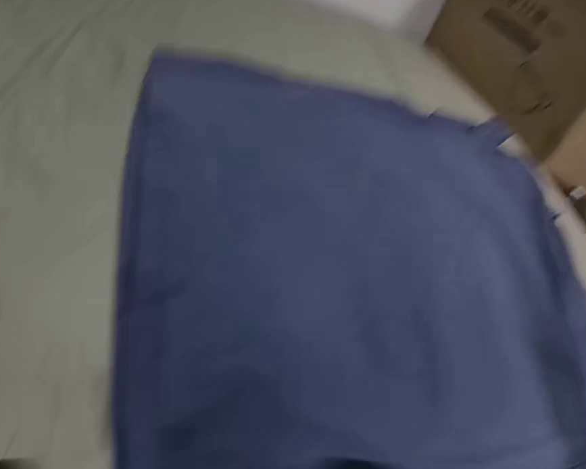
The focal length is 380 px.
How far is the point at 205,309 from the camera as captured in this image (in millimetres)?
207

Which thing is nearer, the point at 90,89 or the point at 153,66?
the point at 90,89

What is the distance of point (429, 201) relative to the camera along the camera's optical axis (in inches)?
13.88

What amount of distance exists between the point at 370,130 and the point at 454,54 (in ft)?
2.702

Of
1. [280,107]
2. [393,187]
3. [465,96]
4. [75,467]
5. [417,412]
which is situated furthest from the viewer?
[465,96]

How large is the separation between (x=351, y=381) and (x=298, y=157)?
0.652ft

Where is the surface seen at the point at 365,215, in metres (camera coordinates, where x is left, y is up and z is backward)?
(-0.055, 0.015, -0.295)

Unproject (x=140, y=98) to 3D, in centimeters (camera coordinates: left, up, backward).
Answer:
(13.1, 13.0, -32.2)

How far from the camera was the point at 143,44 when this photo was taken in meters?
0.404

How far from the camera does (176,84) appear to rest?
0.352 m

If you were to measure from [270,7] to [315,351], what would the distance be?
2.343ft

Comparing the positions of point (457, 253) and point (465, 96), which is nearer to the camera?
point (457, 253)

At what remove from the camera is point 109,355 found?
0.171 metres

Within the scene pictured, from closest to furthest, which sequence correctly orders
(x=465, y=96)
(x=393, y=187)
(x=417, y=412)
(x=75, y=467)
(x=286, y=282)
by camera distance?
1. (x=75, y=467)
2. (x=417, y=412)
3. (x=286, y=282)
4. (x=393, y=187)
5. (x=465, y=96)

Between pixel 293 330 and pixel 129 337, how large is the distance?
3.67 inches

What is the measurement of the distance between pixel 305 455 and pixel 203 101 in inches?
12.09

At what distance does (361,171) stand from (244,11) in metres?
0.444

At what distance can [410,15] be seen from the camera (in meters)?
1.072

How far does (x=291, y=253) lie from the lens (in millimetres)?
245

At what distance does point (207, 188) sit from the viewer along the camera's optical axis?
0.258 meters

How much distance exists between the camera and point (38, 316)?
166mm

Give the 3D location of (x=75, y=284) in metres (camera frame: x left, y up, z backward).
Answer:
(0.119, -0.026, -0.186)

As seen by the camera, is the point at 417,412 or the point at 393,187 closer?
the point at 417,412
